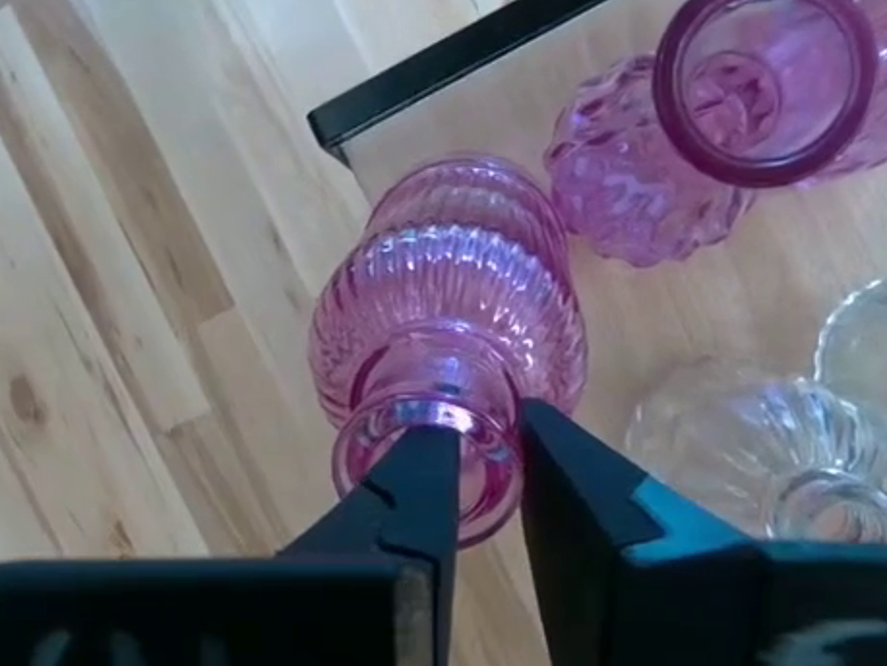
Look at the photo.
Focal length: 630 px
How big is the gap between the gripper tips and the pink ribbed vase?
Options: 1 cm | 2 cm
2 cm
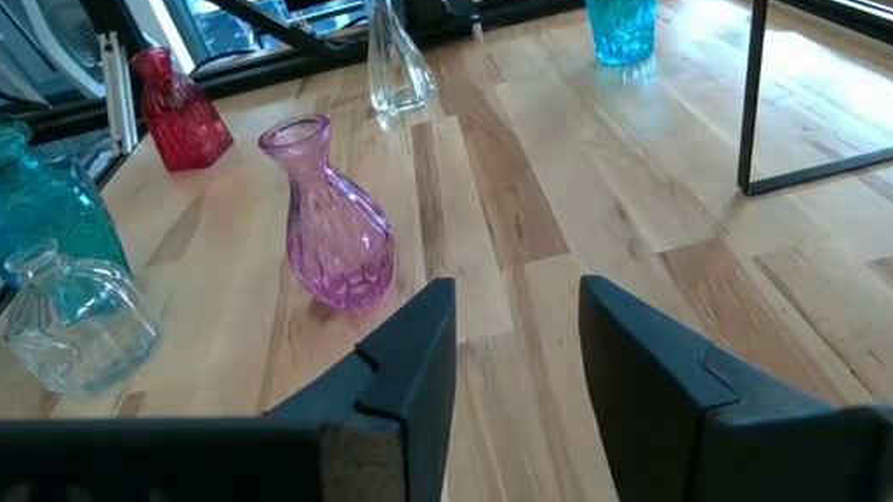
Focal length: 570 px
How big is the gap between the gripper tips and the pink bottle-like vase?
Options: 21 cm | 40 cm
21 cm
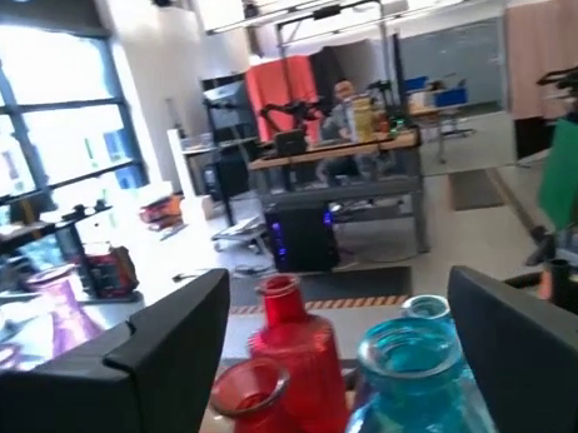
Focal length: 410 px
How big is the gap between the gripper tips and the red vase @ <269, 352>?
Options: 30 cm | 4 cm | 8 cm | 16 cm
16 cm
